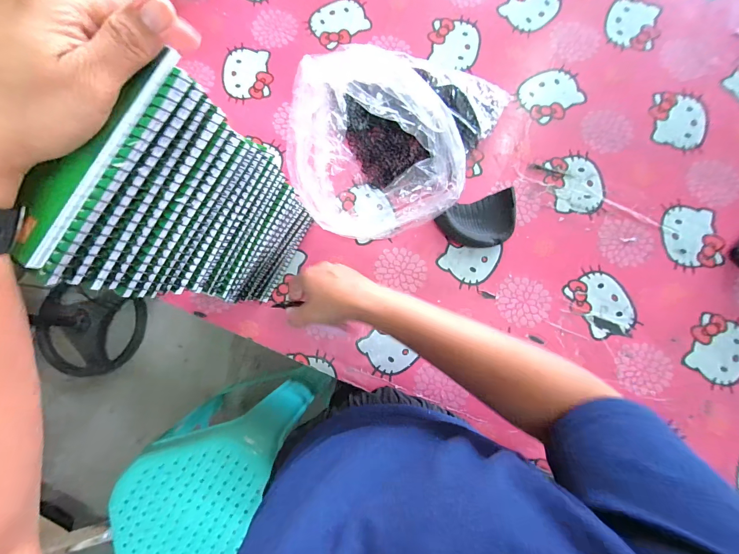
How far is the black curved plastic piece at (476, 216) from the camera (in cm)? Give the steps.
Endpoints: (434, 220), (515, 195)
Actual span ≈ 10.9 cm
Apparent span = √((515 − 434)² + (220 − 195)²) = 85 px
Focal length ≈ 330 px
Distance = focal length × actual span / apparent span = 330 × 10.9 / 85 = 42.3 cm
